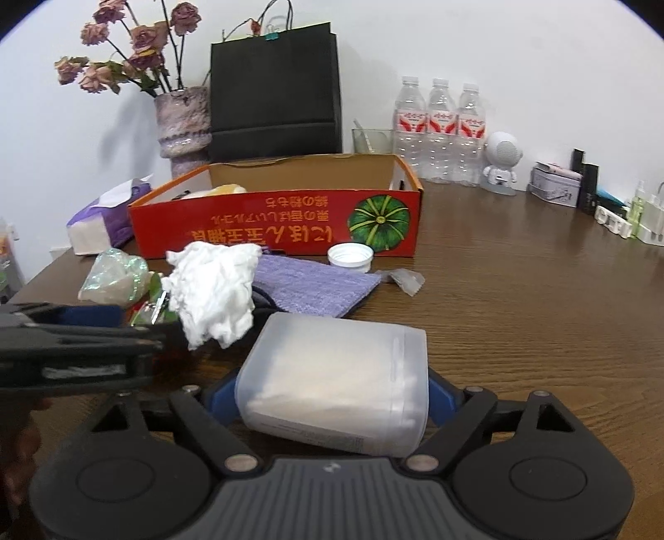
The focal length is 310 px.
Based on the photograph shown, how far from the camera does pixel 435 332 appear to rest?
8.28 inches

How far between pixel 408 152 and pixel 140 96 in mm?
710

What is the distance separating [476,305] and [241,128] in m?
0.529

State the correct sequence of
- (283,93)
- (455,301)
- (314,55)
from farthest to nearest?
1. (283,93)
2. (314,55)
3. (455,301)

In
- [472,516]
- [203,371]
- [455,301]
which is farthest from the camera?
[455,301]

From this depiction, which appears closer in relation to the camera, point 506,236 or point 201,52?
point 506,236

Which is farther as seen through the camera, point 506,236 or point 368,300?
point 506,236

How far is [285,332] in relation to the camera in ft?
0.423

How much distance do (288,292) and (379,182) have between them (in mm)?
327

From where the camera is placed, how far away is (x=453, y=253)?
0.313 metres

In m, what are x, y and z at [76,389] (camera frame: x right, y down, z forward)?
(-0.100, 0.035, 0.085)

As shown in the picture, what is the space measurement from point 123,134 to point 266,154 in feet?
1.675

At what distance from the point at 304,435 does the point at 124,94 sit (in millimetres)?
955

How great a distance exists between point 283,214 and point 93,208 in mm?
312

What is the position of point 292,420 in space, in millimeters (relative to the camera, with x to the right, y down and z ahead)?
(-14, 42, 103)

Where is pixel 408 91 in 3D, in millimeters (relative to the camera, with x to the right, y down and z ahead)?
(149, -414, 499)

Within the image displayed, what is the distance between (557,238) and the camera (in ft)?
1.191

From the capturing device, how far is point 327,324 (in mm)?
133

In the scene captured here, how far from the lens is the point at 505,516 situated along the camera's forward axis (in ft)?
0.119

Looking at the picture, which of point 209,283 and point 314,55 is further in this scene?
point 314,55

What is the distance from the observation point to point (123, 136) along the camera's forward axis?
0.634m

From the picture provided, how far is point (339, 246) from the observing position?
292mm

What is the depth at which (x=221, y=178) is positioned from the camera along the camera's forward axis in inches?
19.16
